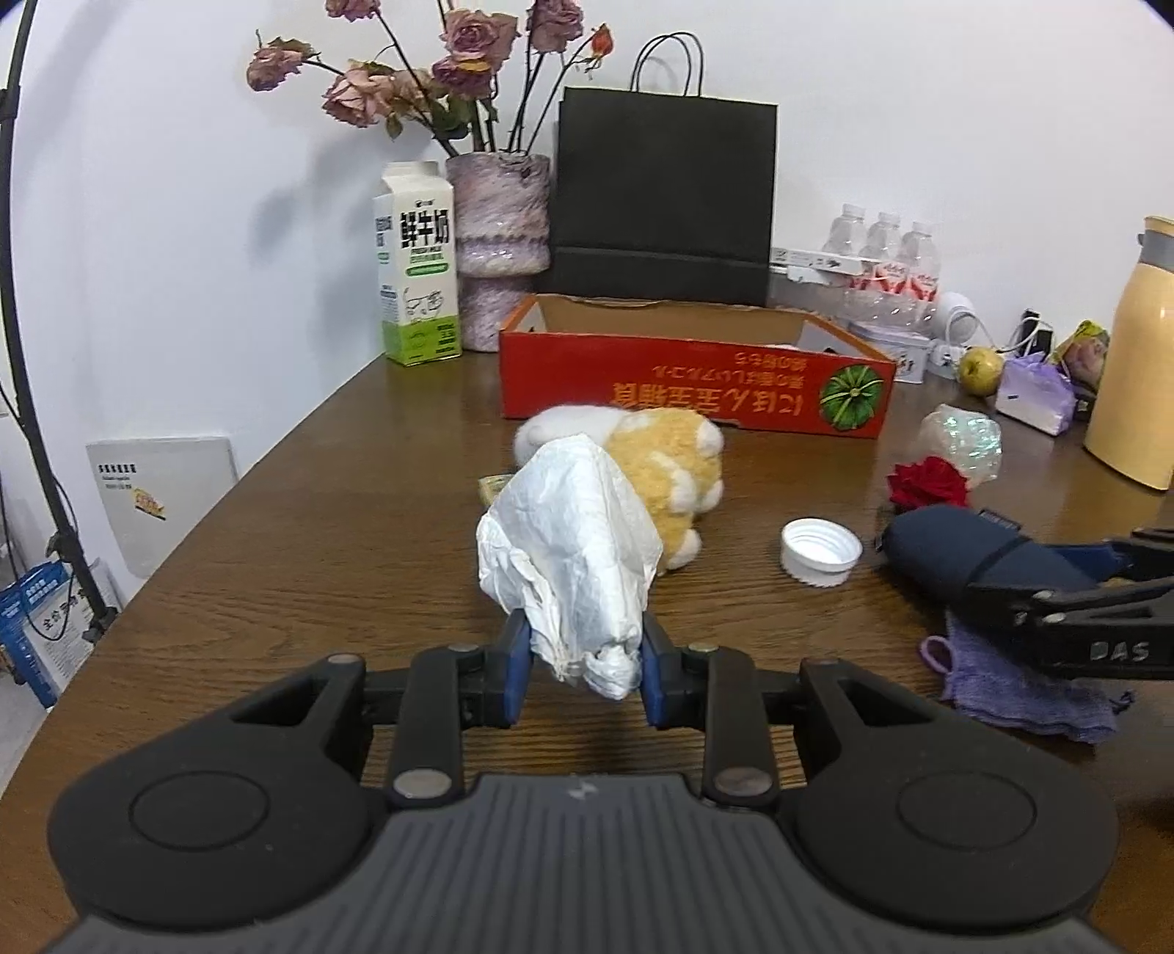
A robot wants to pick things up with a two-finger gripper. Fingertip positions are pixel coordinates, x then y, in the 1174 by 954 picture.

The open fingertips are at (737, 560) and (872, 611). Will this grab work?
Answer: No

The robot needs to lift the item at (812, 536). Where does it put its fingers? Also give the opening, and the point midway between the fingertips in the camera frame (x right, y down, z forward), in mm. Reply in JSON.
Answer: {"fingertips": [[749, 544], [879, 590]], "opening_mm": 73, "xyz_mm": [115, 39, 257]}

